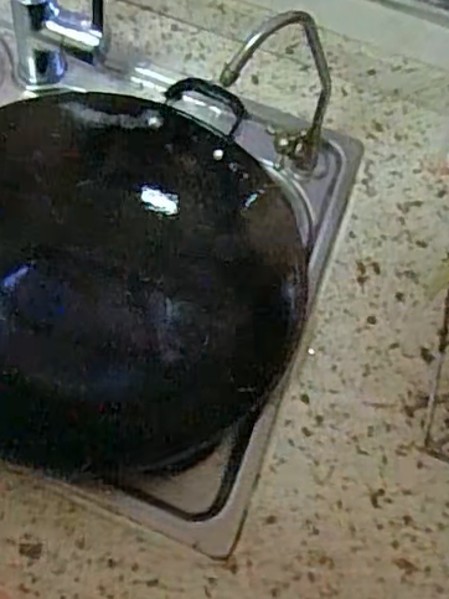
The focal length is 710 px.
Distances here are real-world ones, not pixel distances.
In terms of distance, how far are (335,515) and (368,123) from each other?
1.214 feet

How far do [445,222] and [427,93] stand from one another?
13.7 centimetres

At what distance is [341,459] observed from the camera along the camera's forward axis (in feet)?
1.876

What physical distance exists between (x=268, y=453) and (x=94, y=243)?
21.5 centimetres

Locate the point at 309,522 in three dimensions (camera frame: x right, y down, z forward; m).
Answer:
(0.060, 0.158, 0.548)

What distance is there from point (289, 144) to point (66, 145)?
0.676ft

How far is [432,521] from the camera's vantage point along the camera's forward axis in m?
0.562

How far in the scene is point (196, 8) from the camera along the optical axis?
705mm

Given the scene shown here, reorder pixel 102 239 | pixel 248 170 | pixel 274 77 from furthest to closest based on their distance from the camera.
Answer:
1. pixel 274 77
2. pixel 248 170
3. pixel 102 239

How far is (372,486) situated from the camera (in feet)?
1.861

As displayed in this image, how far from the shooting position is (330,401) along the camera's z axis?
23.14 inches

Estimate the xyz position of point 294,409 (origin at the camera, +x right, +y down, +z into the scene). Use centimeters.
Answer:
(5.3, 8.3, 57.7)

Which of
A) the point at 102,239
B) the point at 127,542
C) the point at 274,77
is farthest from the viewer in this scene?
the point at 274,77

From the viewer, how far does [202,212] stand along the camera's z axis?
611mm

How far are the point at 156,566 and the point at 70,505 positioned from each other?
0.074 metres

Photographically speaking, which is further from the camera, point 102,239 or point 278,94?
point 278,94

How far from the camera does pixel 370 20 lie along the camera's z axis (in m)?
0.667

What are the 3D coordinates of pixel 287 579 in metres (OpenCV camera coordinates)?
(0.042, 0.191, 0.531)

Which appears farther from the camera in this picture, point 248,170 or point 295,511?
point 248,170

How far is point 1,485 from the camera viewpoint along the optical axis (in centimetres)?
52.8

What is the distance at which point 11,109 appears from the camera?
638 mm

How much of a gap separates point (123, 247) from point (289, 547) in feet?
0.844

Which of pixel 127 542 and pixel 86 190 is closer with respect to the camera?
pixel 127 542
